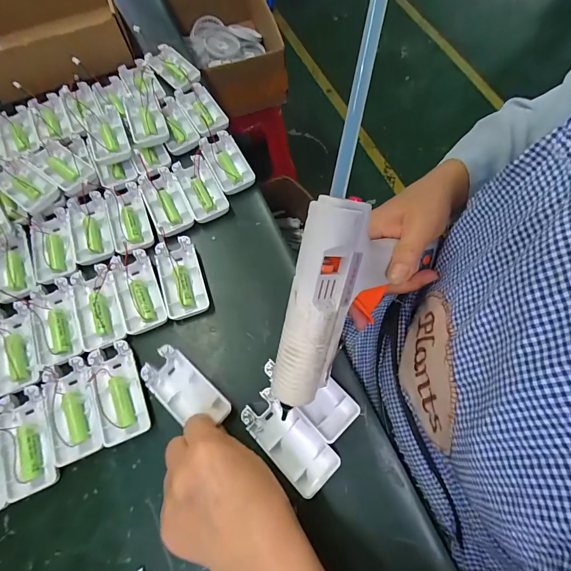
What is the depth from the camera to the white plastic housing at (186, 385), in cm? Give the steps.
Edge pixels: (157, 349), (225, 419)
Actual size parallel to the image plane ~ 9.6 cm
Apparent size = sqrt((225 - 157)**2 + (419 - 349)**2) = 98 px
Focal length ~ 330 px
Depth = focal length * actual size / apparent size = 330 * 9.6 / 98 = 32.3 cm
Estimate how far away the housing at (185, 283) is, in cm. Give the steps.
Edge pixels: (164, 241), (185, 319)
Actual size parallel to the image plane ~ 9.0 cm
Apparent size = sqrt((185 - 164)**2 + (319 - 241)**2) = 81 px
Depth = focal length * actual size / apparent size = 330 * 9.0 / 81 = 36.7 cm
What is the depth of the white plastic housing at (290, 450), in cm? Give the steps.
Edge pixels: (246, 405), (319, 490)
Actual size parallel to the image plane ~ 10.6 cm
Apparent size = sqrt((319 - 246)**2 + (490 - 405)**2) = 112 px
Depth = focal length * actual size / apparent size = 330 * 10.6 / 112 = 31.2 cm
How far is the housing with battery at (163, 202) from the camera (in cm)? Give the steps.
Edge pixels: (159, 170), (184, 231)
Actual size parallel to the image plane ~ 8.3 cm
Apparent size = sqrt((184 - 159)**2 + (231 - 170)**2) = 66 px
Depth = focal length * actual size / apparent size = 330 * 8.3 / 66 = 41.5 cm
